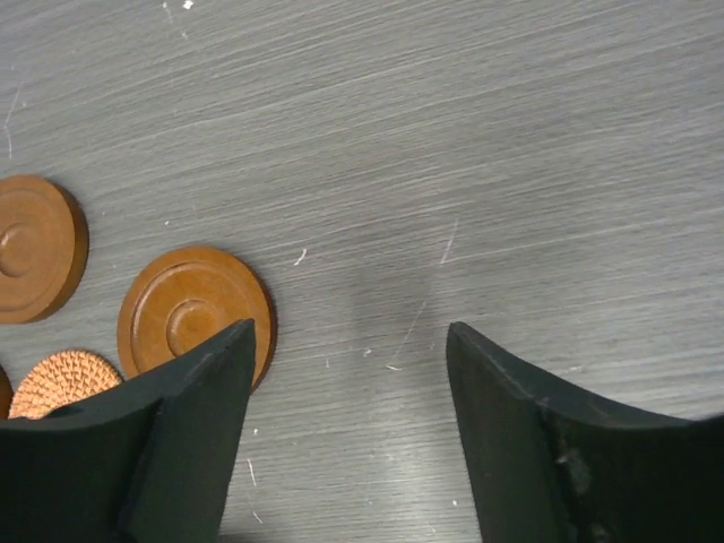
Work out how far the spot at pixel x=135, y=19 is from the camera's viewpoint. Report lengths in millimeters.
328mm

how much behind the spot at pixel x=562, y=182 is the spot at pixel x=123, y=300
Report lengths in millimeters.
42mm

Not the pixel distance, the real one: how far is the spot at pixel x=682, y=346 from the spot at pixel x=528, y=272 (millimeters)?
85mm

I'd like the distance from the camera to the spot at pixel x=682, y=346. Report lengths in millimeters.
229mm

How far does the spot at pixel x=123, y=300 sit from the spot at pixel x=135, y=19 (millimeters)?
211mm

Let me know the depth of the spot at pixel x=528, y=272. Report lengths in millimeters.
249mm

